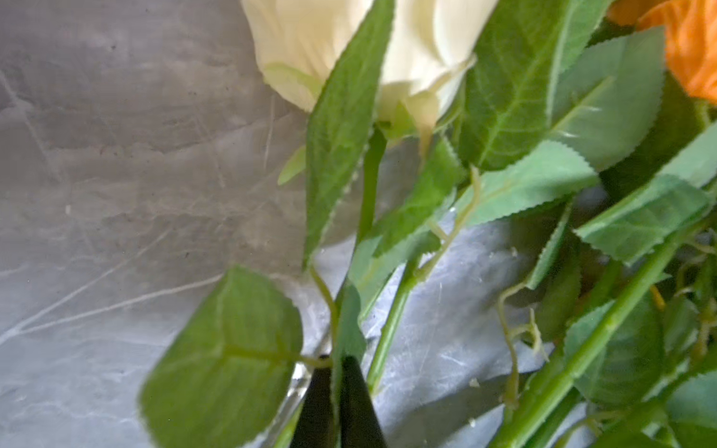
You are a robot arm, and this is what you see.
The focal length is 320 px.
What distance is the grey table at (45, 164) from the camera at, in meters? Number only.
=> 0.106
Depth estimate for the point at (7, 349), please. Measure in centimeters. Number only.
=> 11.4
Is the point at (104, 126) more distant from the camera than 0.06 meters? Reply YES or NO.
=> YES
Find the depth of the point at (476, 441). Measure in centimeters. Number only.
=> 16.4
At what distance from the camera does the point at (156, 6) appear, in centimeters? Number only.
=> 10.6
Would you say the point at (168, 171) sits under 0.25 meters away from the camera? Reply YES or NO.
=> YES
